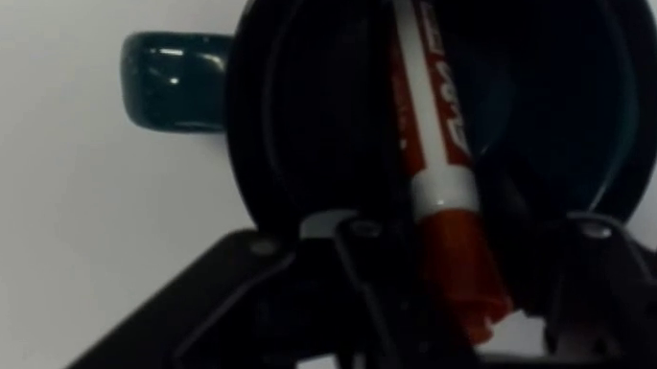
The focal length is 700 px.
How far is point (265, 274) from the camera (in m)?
0.112
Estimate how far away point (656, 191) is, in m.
0.260
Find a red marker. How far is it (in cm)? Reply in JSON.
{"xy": [460, 265], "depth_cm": 14.9}
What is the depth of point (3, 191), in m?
0.250
